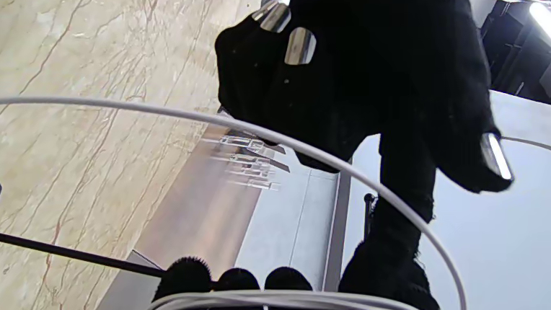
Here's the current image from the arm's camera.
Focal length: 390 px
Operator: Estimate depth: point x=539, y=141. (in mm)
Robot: Point x=539, y=141 is at a depth of 1099mm.
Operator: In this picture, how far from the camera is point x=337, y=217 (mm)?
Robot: From the lens, point x=337, y=217 is about 771mm away.
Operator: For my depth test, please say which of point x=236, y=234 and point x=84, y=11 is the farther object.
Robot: Comparing how far point x=236, y=234 and point x=84, y=11 are from the camera, the farther is point x=236, y=234.
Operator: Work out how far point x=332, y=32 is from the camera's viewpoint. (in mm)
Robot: From where the picture was taken, point x=332, y=32 is about 163mm away.
